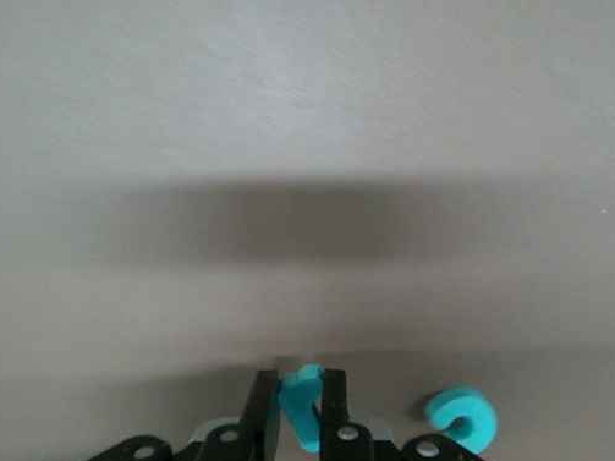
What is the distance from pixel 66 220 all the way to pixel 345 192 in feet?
0.311

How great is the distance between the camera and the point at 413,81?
158 millimetres

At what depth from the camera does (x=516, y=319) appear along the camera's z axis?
0.173m

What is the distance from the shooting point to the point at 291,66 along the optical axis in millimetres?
156

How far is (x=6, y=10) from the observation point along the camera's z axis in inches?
5.96

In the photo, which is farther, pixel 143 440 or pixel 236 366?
pixel 236 366

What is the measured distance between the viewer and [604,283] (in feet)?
0.562

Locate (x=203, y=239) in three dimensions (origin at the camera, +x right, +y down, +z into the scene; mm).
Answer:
(-36, 3, 165)

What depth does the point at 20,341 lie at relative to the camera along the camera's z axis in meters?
0.169

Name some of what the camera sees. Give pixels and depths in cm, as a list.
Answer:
- small teal letter (301, 416): 15.8 cm

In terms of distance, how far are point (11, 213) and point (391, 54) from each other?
5.43 inches

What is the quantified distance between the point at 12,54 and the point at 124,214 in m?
0.061

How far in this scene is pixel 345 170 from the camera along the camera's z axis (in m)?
0.162

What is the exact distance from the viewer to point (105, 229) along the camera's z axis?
0.536 feet

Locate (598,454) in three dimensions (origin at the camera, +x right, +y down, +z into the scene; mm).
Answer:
(115, 89, 183)

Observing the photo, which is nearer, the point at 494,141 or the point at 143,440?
the point at 143,440

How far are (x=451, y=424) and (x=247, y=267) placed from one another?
96mm

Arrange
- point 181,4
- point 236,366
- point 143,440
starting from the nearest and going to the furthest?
point 143,440
point 181,4
point 236,366
